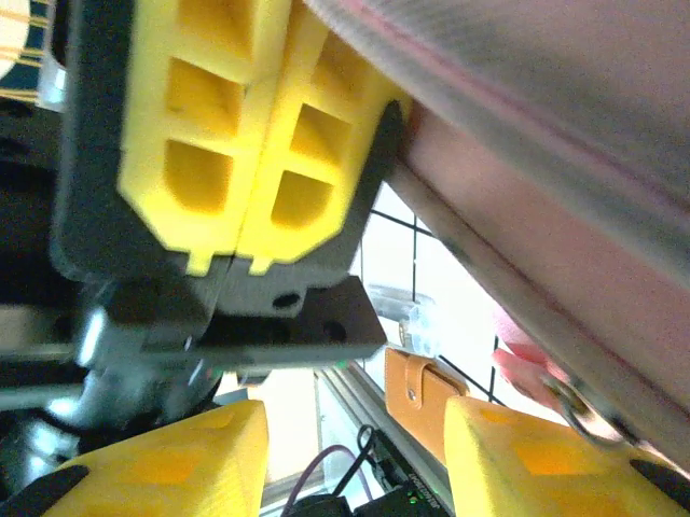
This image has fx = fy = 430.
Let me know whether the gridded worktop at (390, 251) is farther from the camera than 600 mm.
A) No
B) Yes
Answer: A)
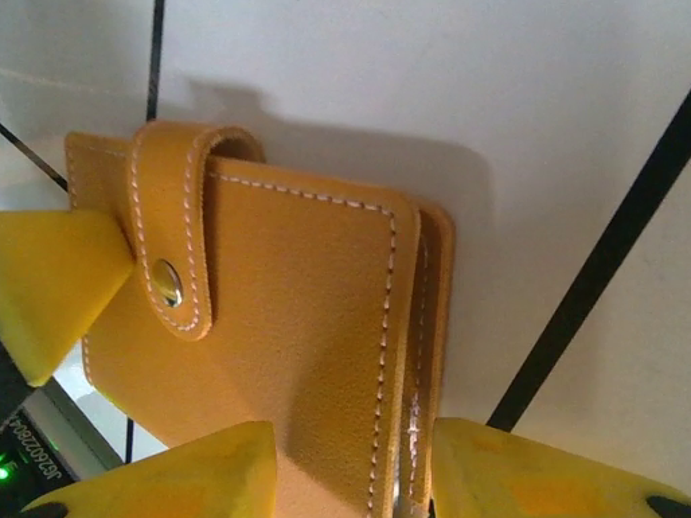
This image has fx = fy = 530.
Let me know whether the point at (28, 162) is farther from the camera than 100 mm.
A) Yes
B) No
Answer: A)
